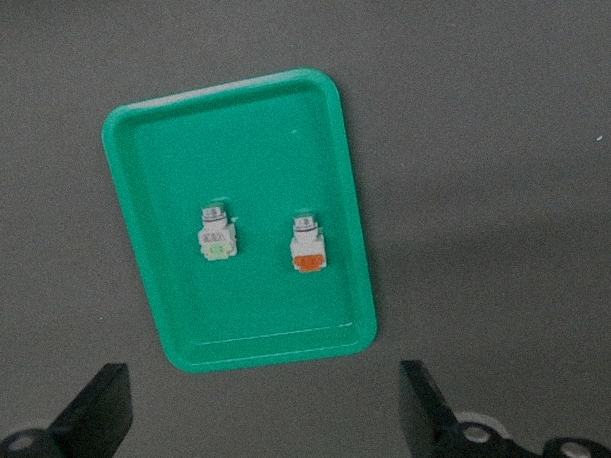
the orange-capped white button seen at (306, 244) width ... 3.7 cm
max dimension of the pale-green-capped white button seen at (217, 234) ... 6.5 cm
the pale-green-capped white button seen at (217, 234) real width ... 4.0 cm
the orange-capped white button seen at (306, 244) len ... 6.4 cm
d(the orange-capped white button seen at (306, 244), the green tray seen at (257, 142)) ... 12.7 cm
